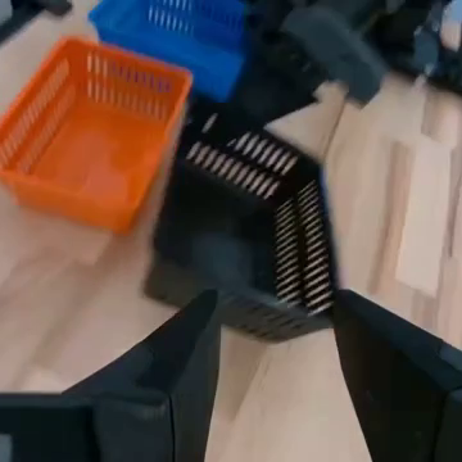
Q1. how far is the black basket at <247, 244> in front of gripper along the direction its pointing
Measure in mm. Just the number.
A1. 224

